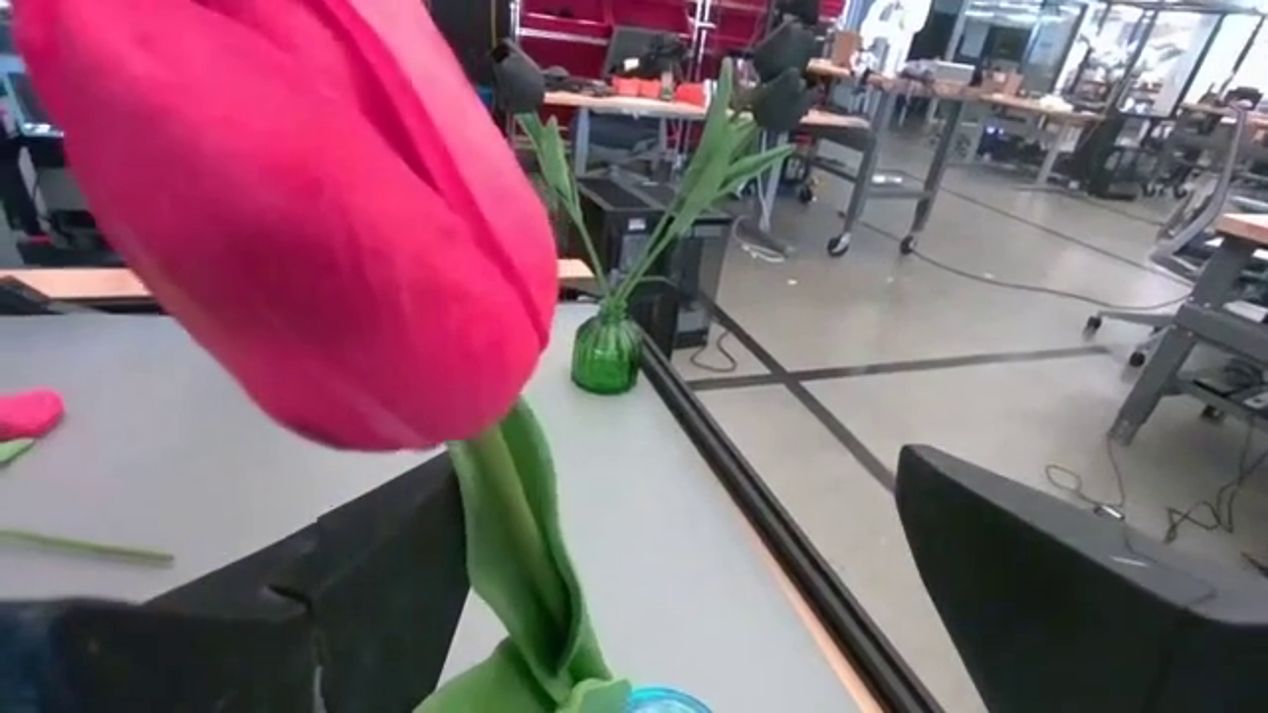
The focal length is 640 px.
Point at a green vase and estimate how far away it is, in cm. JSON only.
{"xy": [605, 347], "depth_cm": 58.9}
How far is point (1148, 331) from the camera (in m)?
3.418
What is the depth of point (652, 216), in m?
2.303
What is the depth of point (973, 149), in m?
5.773
